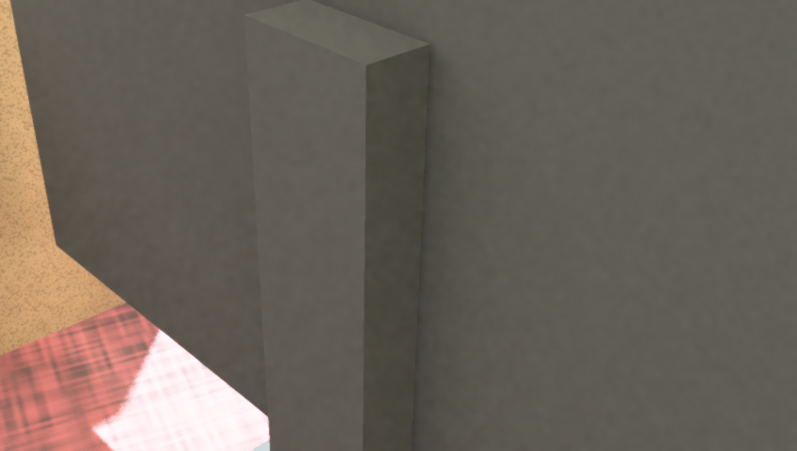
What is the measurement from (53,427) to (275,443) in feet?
0.695

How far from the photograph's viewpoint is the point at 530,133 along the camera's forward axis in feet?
0.857

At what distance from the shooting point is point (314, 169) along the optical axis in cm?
29.5

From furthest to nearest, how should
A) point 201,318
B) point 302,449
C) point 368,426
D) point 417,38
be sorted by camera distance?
point 201,318
point 302,449
point 368,426
point 417,38

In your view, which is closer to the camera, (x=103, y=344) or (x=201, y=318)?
(x=201, y=318)

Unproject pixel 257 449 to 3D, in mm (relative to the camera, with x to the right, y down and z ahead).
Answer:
(-75, 120, 509)

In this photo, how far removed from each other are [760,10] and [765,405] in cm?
9.8

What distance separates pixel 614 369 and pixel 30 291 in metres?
0.424

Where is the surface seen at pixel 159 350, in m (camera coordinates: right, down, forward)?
(-0.149, 0.078, 0.594)

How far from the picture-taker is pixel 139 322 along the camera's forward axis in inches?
24.33

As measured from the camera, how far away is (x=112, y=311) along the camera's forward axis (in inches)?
24.71

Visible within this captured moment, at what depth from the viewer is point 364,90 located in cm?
26.4

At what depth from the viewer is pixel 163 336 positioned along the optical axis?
1.988 feet

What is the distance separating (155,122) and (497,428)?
204 mm

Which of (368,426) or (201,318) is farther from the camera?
(201,318)

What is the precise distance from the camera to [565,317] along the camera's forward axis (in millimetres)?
276

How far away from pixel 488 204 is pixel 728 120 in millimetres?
84

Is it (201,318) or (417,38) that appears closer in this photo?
(417,38)

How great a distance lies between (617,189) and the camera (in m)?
0.246

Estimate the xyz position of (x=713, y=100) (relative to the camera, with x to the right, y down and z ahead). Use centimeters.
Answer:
(7.2, -2.9, 21.8)

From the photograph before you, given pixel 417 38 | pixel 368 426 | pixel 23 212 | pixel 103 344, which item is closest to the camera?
pixel 417 38

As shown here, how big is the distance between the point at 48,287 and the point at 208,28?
0.295m

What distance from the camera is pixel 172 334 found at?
1.579 feet
